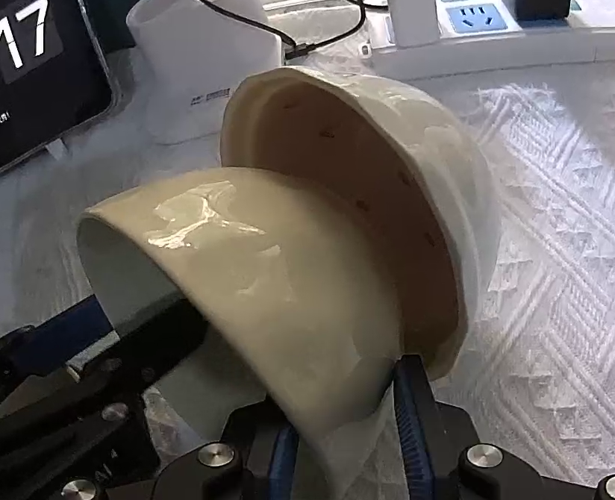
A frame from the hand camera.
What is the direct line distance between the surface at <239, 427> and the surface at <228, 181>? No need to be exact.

0.06 m.

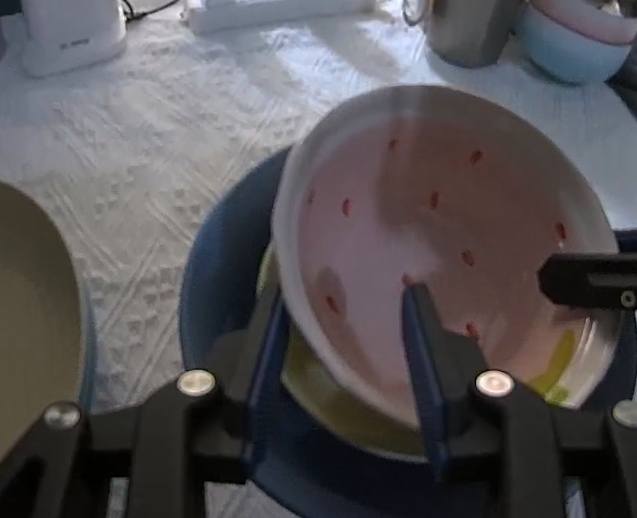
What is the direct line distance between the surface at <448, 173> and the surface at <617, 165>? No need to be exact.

0.23 m.

